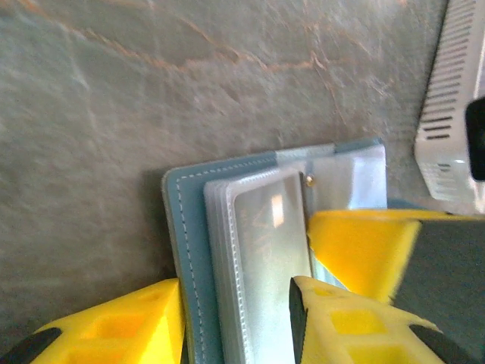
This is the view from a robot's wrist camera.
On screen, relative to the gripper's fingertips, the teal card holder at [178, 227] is higher.
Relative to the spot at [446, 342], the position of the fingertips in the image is higher.
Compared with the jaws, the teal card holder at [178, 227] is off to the left.
